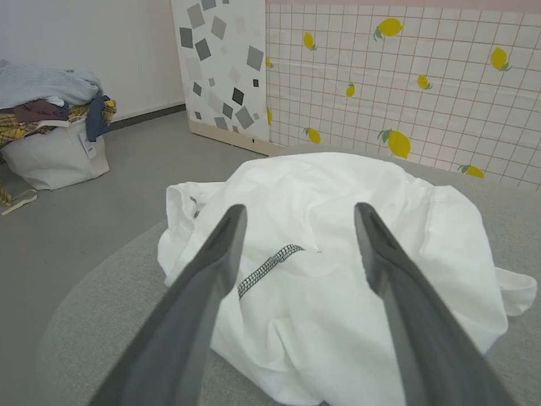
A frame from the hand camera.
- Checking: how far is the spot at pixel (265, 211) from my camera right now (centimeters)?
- 25.7 cm.
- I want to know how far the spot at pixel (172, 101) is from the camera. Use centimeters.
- 189.0 cm.
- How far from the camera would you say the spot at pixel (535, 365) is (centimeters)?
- 18.4 cm.
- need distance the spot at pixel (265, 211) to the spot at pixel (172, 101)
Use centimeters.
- 189.3 cm.
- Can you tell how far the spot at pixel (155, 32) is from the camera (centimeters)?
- 162.7 cm.
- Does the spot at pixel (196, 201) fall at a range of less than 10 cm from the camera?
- No.
